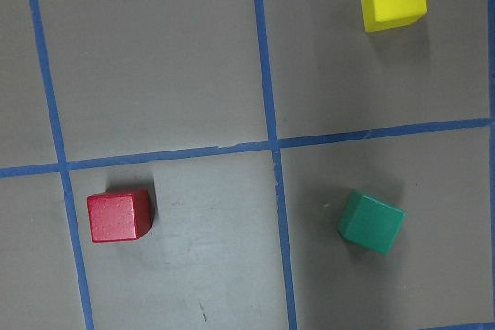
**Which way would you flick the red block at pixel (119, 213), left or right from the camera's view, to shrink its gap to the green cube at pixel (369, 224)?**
right

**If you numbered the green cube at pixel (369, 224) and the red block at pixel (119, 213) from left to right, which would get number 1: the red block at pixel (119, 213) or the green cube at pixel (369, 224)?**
the red block

